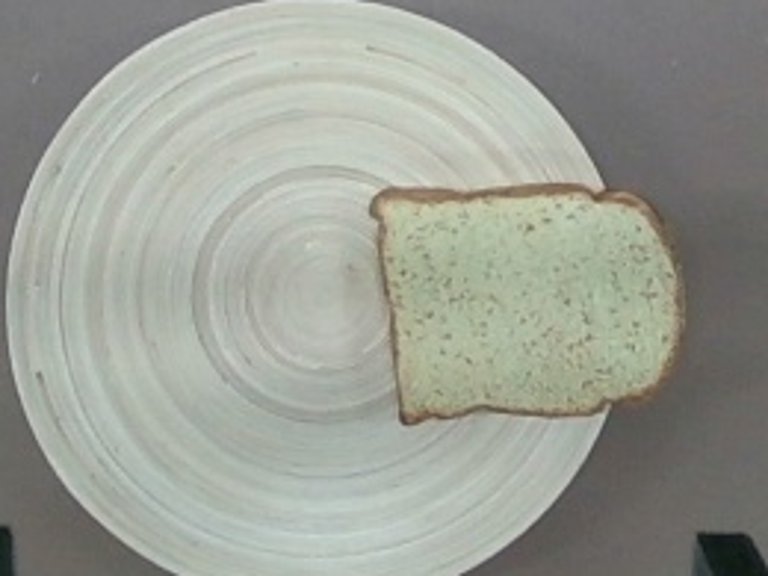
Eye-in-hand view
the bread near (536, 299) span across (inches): 5.4
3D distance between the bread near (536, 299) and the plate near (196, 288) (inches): 6.7
